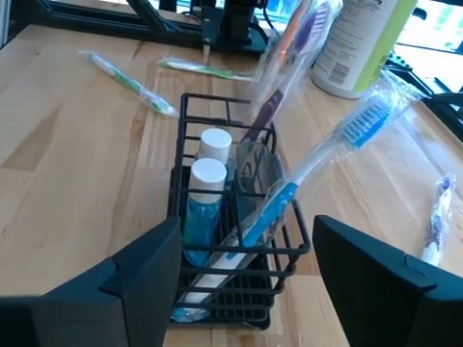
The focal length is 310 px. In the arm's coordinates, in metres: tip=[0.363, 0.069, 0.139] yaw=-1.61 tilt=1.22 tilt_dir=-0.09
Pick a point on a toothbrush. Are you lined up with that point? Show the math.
Toothbrush: at (151, 99)
Spot straight below the gripper: below the image
Offset right in the image: about -0.091 m
Offset up in the image: about 0.317 m
Image right, in the arm's axes = (cos(yaw), sin(yaw)) = (cos(-1.61), sin(-1.61)) = (-0.039, -0.999)
Image up, in the arm's axes = (-sin(yaw), cos(yaw)) = (0.999, -0.039)
Move = offset right * image right + offset up * image up = -0.091 * (-0.039, -0.999) + 0.317 * (0.999, -0.039) = (0.320, 0.079) m
New position = tip + move = (0.363, 0.069) + (0.320, 0.079) = (0.683, 0.148) m
Distance to move = sqrt(0.320^2 + 0.079^2) = 0.330 m
Lined up (within 0.02 m)? 0.330 >= 0.02, so no
